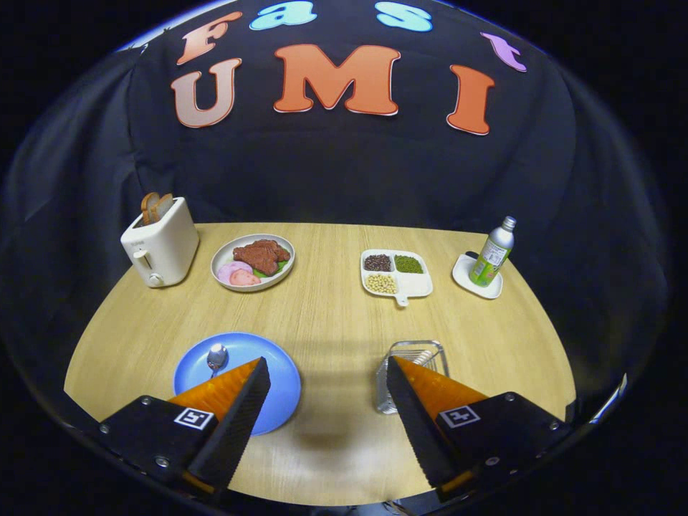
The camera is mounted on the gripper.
<question>Distance to the spot at x=413, y=130 exceeds distance to the spot at x=315, y=390 by how much?
A. 517 mm
B. 276 mm
C. 966 mm</question>
<answer>B.</answer>
<question>Give the depth of the blue plate near x=280, y=387 relative to the camera.
A. 555 mm
B. 2199 mm
C. 1105 mm
D. 279 mm</question>
<answer>D.</answer>
<question>Please determine how far apart the blue plate near x=280, y=387 and the spot at x=315, y=390 are.
A. 51 mm
B. 25 mm
C. 105 mm
D. 12 mm</question>
<answer>A.</answer>
<question>Can you tell me whether the spot at x=312, y=388 or the spot at x=317, y=170 is closer to the camera?
A. the spot at x=317, y=170
B. the spot at x=312, y=388</question>
<answer>B.</answer>
<question>At what distance from the camera does the spot at x=313, y=332 appear?
A. 375 mm
B. 643 mm</question>
<answer>A.</answer>
<question>which one is more distant the spot at x=247, y=107 or the spot at x=197, y=157
A. the spot at x=197, y=157
B. the spot at x=247, y=107</question>
<answer>A.</answer>
